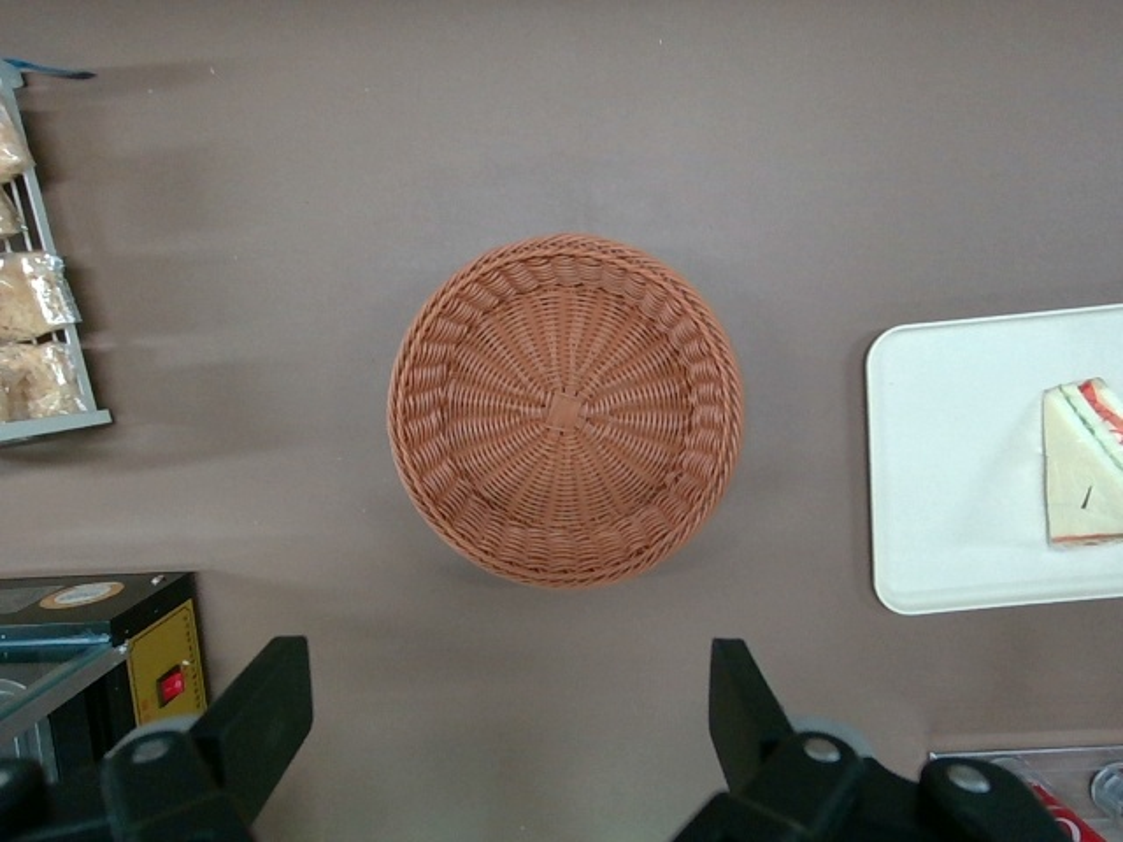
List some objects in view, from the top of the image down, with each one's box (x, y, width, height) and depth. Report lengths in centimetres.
- gray wire rack: [0, 60, 112, 386], 58.8 cm
- round wicker basket: [388, 235, 354, 353], 60.3 cm
- packaged bread: [0, 251, 77, 91], 57.9 cm
- white rectangular tray: [867, 305, 256, 309], 60.6 cm
- packaged bread: [0, 340, 89, 81], 59.1 cm
- packaged bread: [1042, 377, 81, 170], 60.0 cm
- black yellow machine: [0, 572, 207, 210], 51.7 cm

